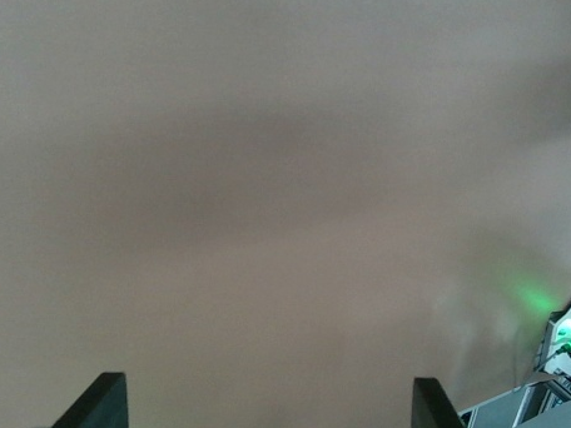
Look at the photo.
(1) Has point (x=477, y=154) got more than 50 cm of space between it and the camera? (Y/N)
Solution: Y.
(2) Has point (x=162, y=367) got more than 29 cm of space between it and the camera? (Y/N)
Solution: Y.
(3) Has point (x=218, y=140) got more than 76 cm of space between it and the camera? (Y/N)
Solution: N.
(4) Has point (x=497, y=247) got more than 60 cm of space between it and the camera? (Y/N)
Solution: Y.
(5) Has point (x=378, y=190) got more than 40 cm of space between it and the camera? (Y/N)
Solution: Y.
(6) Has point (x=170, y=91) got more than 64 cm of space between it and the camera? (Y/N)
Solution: N.
